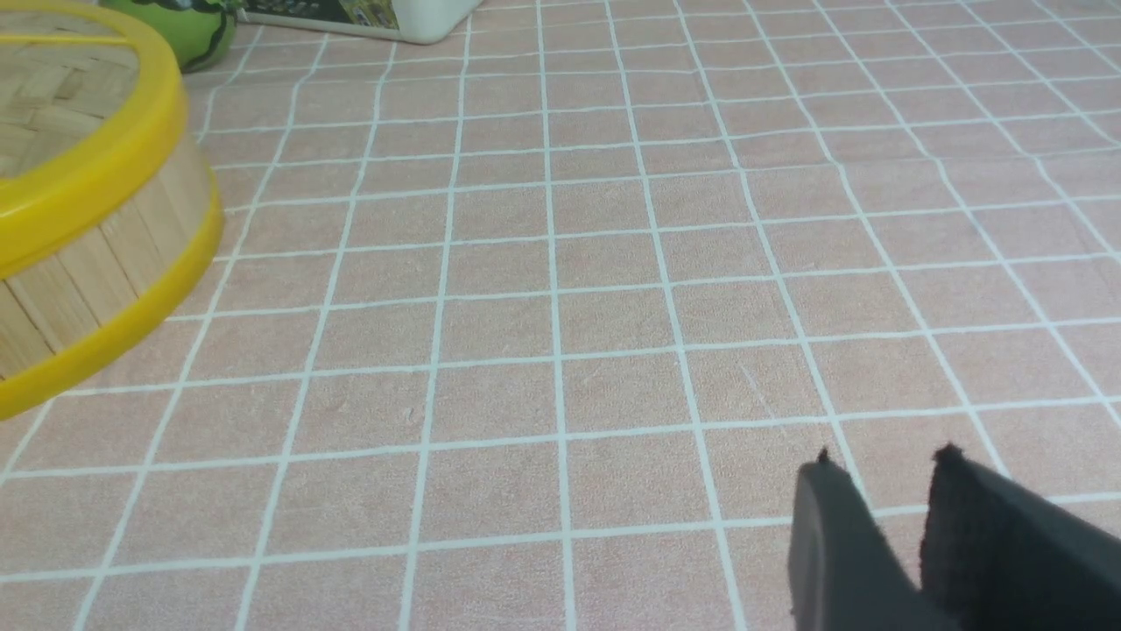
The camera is 0.217 meters above the tabletop.
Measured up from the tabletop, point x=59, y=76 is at 0.084 meters.
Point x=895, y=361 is 0.000 meters above the tabletop.
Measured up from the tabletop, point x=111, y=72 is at 0.080 meters.
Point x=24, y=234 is 0.065 meters above the tabletop.
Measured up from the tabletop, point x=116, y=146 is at 0.073 meters.
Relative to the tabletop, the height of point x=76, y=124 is 0.078 meters.
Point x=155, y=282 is 0.016 meters above the tabletop.
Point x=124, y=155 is 0.068 meters above the tabletop.
